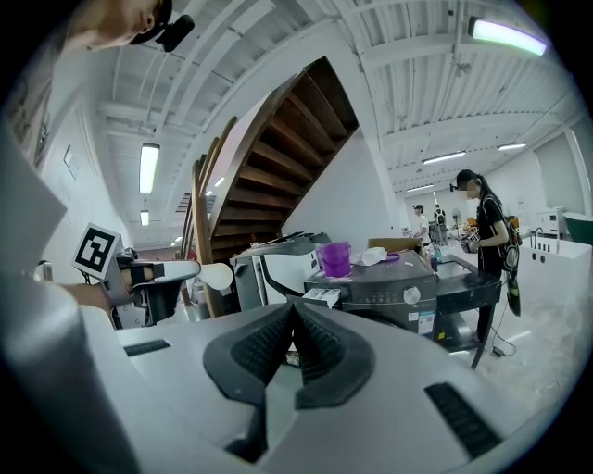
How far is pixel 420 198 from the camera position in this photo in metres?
4.23

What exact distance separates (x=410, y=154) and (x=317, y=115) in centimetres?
290.2

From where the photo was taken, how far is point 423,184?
12.120ft

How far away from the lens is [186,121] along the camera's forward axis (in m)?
1.12

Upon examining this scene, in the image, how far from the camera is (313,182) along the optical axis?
2.13 metres

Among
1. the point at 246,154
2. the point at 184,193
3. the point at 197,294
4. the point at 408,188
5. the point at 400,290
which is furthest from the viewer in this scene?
the point at 408,188

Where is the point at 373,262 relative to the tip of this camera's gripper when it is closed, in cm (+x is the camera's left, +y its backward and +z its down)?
(-45.7, -64.7, 11.5)

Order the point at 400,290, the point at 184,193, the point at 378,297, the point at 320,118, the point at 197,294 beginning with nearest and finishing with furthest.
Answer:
the point at 400,290 → the point at 378,297 → the point at 320,118 → the point at 197,294 → the point at 184,193

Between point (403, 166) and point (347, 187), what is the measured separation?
3.06 m

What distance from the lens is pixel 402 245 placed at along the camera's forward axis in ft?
4.03

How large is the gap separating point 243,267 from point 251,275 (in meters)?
0.10

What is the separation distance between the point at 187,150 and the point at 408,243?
3074mm

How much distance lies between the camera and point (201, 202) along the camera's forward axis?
61.14 inches

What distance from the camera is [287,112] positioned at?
3.564ft

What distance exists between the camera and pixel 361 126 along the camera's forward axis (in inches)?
59.61

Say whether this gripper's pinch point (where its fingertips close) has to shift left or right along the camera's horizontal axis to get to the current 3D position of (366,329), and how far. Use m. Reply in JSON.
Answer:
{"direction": "right", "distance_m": 0.045}

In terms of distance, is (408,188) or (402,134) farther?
(408,188)

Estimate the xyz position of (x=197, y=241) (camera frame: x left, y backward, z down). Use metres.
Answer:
(1.192, -1.472, 0.087)

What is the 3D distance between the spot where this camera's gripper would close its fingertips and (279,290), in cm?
92.5

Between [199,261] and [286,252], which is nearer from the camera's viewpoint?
[286,252]

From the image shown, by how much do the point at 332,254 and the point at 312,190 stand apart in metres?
1.70

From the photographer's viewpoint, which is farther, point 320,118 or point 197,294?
point 197,294

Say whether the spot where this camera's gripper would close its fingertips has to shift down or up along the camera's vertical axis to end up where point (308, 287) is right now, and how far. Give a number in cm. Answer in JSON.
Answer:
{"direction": "down", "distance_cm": 23.1}

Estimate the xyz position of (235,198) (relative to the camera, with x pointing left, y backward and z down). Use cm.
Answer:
(67.7, -144.6, -39.1)

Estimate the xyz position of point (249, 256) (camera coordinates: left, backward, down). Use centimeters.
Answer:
(36.9, -104.7, 17.9)

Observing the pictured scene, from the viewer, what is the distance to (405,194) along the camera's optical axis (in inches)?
177.61

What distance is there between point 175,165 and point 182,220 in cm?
244.3
